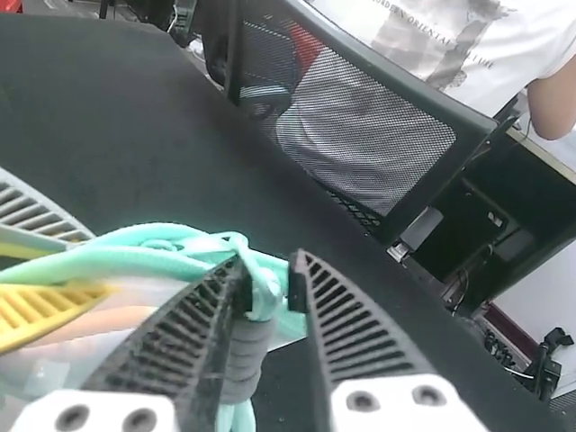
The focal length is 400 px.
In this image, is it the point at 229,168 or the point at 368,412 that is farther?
the point at 229,168

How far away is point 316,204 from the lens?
20.72 inches

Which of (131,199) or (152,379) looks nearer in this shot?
(152,379)

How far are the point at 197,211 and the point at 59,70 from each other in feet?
0.804

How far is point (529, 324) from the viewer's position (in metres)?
1.617

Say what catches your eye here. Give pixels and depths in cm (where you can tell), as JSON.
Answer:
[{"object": "grey ribbed grip", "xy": [240, 354], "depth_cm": 13.8}, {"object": "black mesh chair", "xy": [360, 136]}]

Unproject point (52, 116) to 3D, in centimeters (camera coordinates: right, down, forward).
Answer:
(-25.3, -10.3, 42.2)

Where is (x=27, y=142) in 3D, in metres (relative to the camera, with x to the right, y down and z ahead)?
(-0.255, -0.070, 0.385)

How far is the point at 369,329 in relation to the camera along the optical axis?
10.0cm

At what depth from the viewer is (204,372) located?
9.2 centimetres

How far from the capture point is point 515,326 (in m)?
1.654

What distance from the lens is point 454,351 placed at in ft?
1.511

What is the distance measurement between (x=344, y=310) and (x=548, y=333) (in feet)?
5.925

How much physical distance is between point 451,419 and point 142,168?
414 mm

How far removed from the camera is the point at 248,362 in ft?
0.462

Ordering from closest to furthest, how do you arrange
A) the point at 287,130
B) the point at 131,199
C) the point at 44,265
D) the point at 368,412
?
the point at 368,412
the point at 44,265
the point at 131,199
the point at 287,130

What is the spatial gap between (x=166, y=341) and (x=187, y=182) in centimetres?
36.9

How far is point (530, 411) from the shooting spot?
17.85 inches
